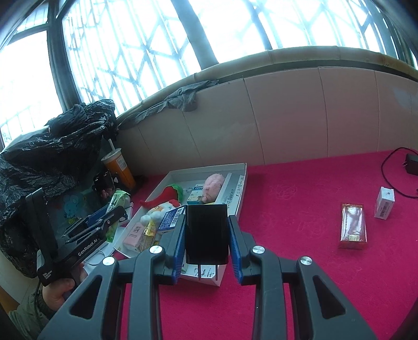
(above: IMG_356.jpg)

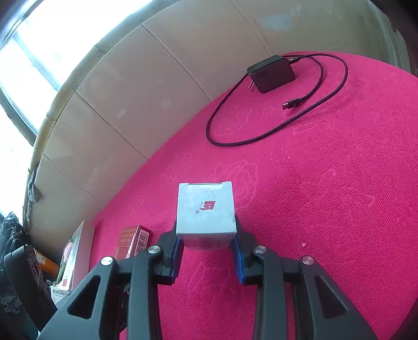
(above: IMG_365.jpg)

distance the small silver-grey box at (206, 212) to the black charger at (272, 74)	22.3cm
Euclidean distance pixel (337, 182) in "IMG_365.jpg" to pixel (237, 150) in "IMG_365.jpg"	11.5cm
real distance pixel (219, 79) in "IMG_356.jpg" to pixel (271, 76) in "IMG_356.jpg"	14.6cm
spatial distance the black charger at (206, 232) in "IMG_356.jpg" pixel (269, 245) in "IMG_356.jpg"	19.4cm
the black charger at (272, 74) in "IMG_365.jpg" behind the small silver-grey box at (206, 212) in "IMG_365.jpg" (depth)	10.2cm
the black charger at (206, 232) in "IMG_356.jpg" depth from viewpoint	10.4cm
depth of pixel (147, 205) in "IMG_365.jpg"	23.9cm
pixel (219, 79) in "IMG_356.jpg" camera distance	38.6cm
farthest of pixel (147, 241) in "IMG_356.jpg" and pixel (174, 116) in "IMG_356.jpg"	pixel (174, 116) in "IMG_356.jpg"
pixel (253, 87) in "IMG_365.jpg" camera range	25.3cm
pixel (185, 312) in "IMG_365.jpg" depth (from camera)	10.0cm
